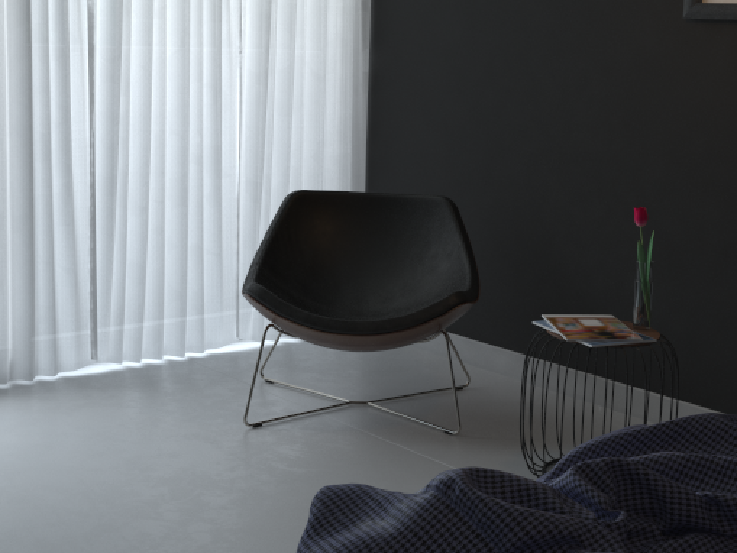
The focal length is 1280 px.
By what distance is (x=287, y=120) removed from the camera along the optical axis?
16.5ft

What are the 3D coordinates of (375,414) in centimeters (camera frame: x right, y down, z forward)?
(3, 46, 428)

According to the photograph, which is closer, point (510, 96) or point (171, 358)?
point (510, 96)

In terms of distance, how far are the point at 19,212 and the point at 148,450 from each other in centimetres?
108

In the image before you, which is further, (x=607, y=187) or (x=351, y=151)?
(x=351, y=151)

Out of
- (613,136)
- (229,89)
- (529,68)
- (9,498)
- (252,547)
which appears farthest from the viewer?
(229,89)

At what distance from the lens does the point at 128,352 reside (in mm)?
4813

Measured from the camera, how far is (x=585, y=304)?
445cm

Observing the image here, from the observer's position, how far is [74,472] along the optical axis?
3675 mm

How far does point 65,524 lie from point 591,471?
1.84 meters

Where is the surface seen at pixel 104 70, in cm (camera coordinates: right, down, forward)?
(-93, -73, 456)

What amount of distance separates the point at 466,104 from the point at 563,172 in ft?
1.83

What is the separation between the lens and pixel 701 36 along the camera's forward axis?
3.95 metres

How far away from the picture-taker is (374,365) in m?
4.90

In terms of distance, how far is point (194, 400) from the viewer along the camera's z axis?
4.40 meters

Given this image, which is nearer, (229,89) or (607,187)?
(607,187)

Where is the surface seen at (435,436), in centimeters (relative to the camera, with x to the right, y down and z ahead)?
(21, 51, 406)

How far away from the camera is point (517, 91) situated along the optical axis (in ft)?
15.1

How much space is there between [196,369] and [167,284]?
0.35m

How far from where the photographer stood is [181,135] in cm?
475

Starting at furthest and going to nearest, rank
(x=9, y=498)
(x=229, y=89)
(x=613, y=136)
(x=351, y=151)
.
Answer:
(x=351, y=151) → (x=229, y=89) → (x=613, y=136) → (x=9, y=498)

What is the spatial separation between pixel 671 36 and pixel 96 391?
7.46ft

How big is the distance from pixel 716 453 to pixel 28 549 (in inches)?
70.6
